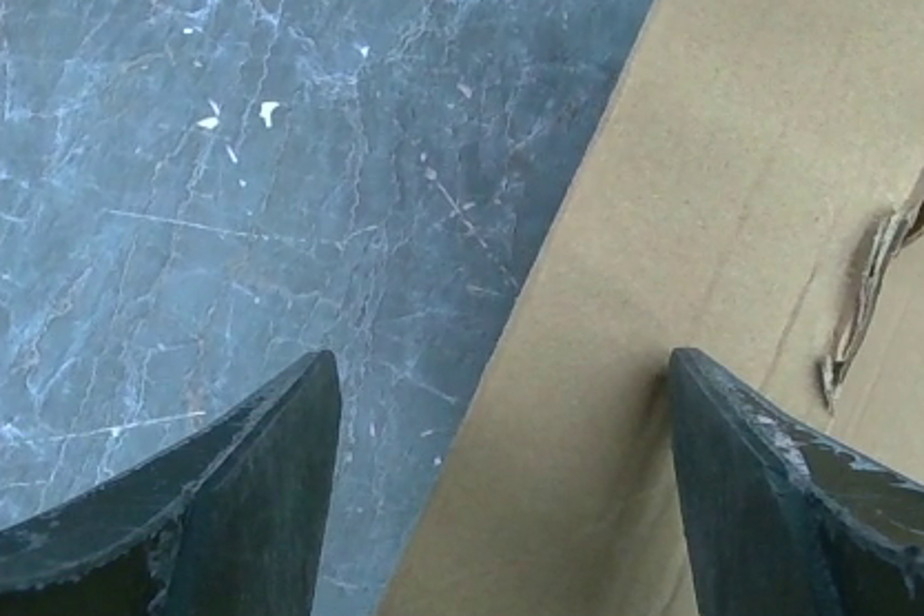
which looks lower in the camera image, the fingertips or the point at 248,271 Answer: The fingertips.
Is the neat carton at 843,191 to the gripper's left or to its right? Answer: Right.
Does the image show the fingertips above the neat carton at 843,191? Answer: No.
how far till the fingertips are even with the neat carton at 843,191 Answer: 2.4 centimetres.
